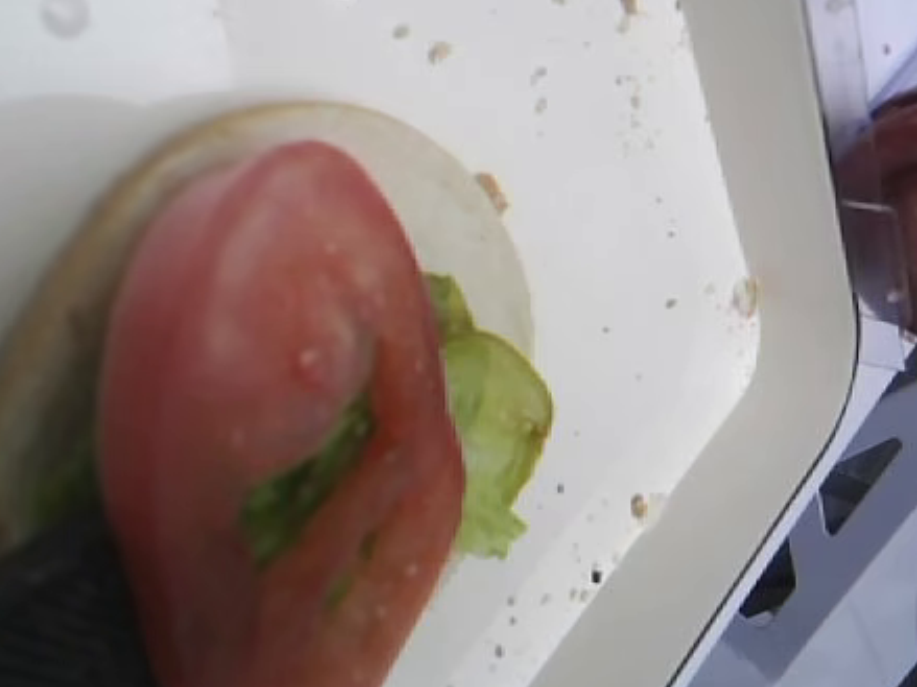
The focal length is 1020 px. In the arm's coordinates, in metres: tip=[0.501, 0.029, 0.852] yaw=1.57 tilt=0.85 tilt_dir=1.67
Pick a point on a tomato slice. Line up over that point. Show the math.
Tomato slice: at (278, 483)
Spot straight below the gripper: (423, 487)
Gap right in the picture ≈ -0.023 m
Gap up in the picture ≈ 0.009 m
Picture right, in the arm's axes = (cos(yaw), sin(yaw)) = (cos(1.57), sin(1.57)) = (0.001, 1.000)
Picture up, in the arm's axes = (-sin(yaw), cos(yaw)) = (-1.000, 0.001)
Move = gap right × picture right + gap up × picture up = -0.023 × (0.001, 1.000) + 0.009 × (-1.000, 0.001) = (-0.009, -0.023) m
Goal = tip + move = (0.501, 0.029) + (-0.009, -0.023) = (0.492, 0.006) m
Length of the move = √((-0.009)² + (-0.023)²) = 0.025 m
Lined up before moving (within 0.02 m)? 0.025 ≥ 0.02, so no
